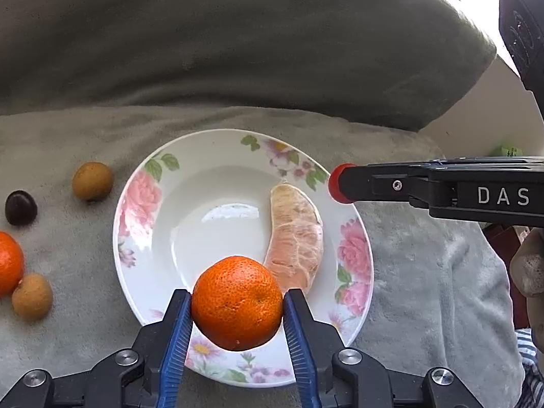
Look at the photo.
the big orange at column 237, row 307 width estimate (mm): 33
closer one (the big orange at column 237, row 307, the grey blanket at column 168, row 17): big orange
distance between the big orange at column 237, row 307 and the grey blanket at column 168, row 17 (mm): 225
